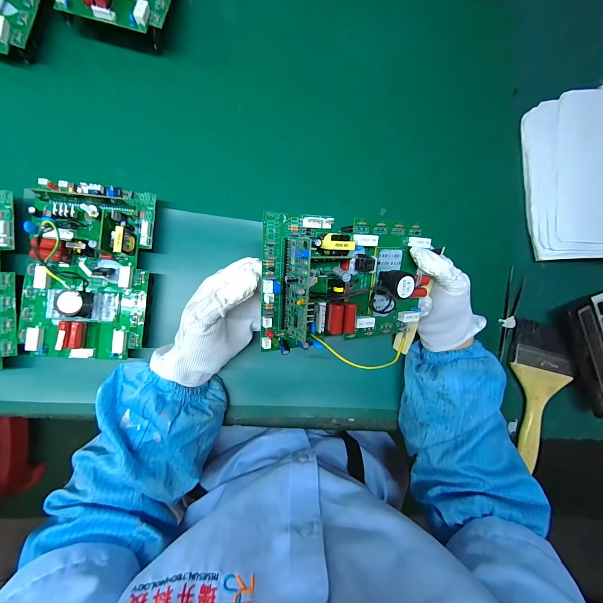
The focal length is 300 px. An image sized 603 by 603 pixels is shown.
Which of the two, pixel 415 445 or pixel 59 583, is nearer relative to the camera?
pixel 59 583

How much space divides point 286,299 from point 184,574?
209mm

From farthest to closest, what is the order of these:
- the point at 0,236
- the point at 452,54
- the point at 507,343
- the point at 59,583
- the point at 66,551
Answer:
the point at 452,54 > the point at 507,343 > the point at 0,236 > the point at 66,551 > the point at 59,583

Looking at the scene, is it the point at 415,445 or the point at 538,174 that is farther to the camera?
the point at 538,174

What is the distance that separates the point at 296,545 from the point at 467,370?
0.234 meters

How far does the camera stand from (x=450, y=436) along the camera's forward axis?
0.324m

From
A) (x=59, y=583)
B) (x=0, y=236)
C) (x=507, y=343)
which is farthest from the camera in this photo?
(x=507, y=343)

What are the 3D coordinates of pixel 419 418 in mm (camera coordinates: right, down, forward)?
(133, 132, 337)

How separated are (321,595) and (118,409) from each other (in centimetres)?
23.6

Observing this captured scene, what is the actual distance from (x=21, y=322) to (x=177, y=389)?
0.570 ft

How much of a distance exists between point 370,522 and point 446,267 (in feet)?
0.787

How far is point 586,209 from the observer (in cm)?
39.0

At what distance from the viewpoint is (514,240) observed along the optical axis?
42.1 centimetres

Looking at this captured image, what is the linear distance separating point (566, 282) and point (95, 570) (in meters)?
0.616

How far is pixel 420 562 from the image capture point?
0.730 ft

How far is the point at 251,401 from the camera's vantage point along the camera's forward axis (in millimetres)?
358

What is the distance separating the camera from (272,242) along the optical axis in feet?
0.778

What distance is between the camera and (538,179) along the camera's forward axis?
0.412 m

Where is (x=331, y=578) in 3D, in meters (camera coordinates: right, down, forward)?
(0.020, 0.185, 0.199)

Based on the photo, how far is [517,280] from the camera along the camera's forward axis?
1.337 feet

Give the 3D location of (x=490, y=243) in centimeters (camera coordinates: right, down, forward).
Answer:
(28.2, -8.7, 44.6)

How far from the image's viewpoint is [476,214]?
464 millimetres

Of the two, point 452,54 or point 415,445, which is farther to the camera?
point 452,54
